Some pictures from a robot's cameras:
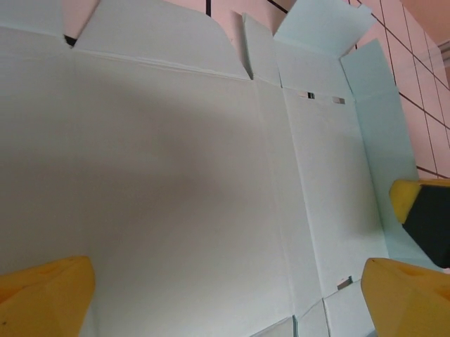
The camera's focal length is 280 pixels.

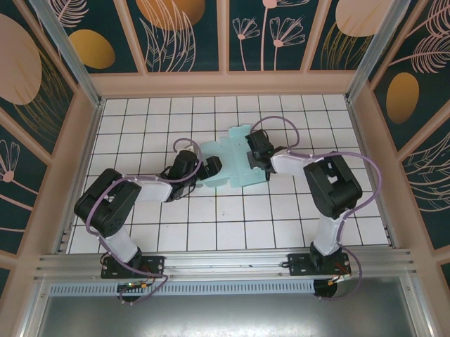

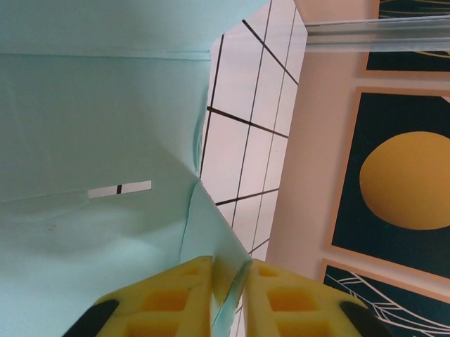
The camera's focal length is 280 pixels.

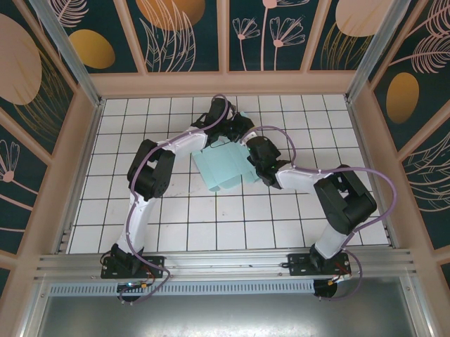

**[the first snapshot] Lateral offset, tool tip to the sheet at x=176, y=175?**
left 2.5 cm

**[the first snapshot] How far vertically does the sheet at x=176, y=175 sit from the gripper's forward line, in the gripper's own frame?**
up 0.9 cm

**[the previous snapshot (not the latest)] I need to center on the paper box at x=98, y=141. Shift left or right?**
left

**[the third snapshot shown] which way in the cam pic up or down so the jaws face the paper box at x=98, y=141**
up

